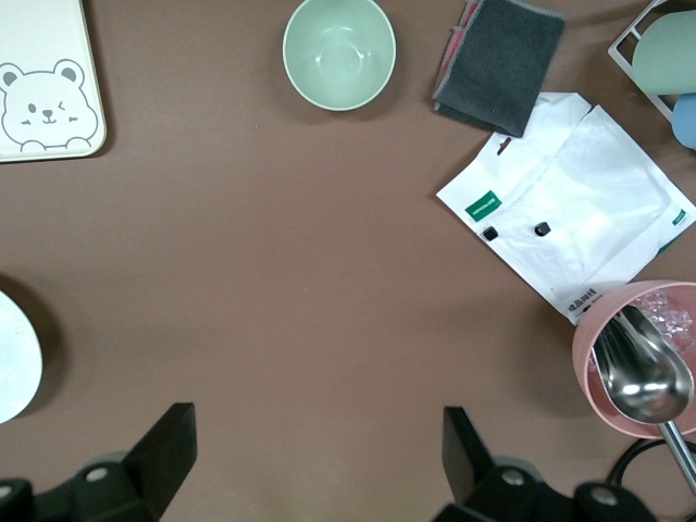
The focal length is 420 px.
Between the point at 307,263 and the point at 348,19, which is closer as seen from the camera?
the point at 348,19

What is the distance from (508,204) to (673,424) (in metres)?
0.324

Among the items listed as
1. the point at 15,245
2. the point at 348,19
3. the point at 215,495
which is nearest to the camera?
the point at 348,19

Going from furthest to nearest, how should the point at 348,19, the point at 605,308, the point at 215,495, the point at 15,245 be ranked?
the point at 215,495 > the point at 15,245 > the point at 605,308 > the point at 348,19

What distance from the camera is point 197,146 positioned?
0.517 meters

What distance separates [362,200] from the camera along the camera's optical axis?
0.533 metres

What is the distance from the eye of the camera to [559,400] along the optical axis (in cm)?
59.8

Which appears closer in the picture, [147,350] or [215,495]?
[147,350]

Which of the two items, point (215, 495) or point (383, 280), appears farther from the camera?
point (215, 495)

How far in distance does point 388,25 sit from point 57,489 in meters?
0.481

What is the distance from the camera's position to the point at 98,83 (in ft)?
1.642

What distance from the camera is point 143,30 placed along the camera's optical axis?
1.601ft

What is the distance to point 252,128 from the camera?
20.19 inches

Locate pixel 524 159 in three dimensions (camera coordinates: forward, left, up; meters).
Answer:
(0.516, -0.214, 0.127)

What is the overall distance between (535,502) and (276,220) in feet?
1.559

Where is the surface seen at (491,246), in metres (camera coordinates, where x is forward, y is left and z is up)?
(0.543, -0.181, 0.021)

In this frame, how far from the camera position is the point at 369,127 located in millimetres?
514

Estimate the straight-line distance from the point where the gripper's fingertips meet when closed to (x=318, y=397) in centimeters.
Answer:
45.2

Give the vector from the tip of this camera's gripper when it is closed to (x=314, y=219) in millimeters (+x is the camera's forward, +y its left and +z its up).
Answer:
(375, 35, 115)

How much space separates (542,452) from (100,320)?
2.156 ft

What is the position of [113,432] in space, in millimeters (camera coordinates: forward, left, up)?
(607, 345, -247)

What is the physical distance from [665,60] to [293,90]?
0.406m

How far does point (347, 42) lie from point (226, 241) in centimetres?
28.3

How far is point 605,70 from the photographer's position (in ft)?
1.635

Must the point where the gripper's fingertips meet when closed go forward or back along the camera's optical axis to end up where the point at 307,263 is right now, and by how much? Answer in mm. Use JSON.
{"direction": "forward", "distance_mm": 388}

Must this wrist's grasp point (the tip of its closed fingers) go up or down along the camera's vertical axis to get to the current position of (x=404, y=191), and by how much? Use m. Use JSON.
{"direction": "up", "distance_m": 0.149}

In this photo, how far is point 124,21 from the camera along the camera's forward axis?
0.486m
